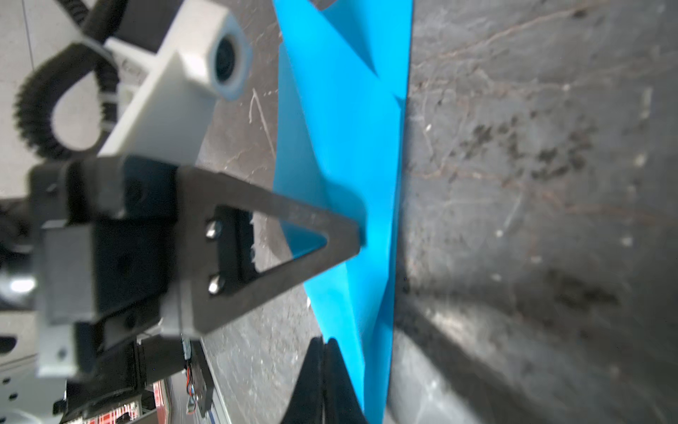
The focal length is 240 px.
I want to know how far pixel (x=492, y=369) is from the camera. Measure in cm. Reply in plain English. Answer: The camera is separated from pixel (x=492, y=369) by 7.8 centimetres.
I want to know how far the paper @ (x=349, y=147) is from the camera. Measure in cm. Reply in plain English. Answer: The camera is separated from the paper @ (x=349, y=147) by 11.2 centimetres.
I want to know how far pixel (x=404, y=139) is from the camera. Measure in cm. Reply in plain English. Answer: The camera is separated from pixel (x=404, y=139) by 9.6 centimetres.
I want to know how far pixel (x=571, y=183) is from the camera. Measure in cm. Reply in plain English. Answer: The camera is separated from pixel (x=571, y=183) by 6.2 centimetres.
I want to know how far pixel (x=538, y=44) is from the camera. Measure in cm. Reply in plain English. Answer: The camera is separated from pixel (x=538, y=44) by 6.5 centimetres.
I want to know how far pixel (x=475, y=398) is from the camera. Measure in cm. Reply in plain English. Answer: The camera is separated from pixel (x=475, y=398) by 8.2 centimetres.
